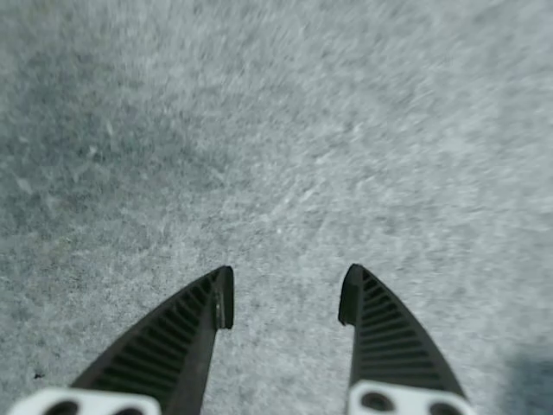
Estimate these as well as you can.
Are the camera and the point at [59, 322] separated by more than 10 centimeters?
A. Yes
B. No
A. Yes

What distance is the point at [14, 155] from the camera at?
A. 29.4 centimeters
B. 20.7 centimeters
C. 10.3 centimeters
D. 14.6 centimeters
B. 20.7 centimeters

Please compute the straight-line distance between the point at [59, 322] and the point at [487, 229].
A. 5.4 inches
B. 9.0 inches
B. 9.0 inches

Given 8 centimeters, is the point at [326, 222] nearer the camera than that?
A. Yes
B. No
B. No

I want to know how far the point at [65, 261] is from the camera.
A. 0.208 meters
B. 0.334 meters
A. 0.208 meters

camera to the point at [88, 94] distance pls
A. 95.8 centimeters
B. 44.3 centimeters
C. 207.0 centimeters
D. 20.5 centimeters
D. 20.5 centimeters

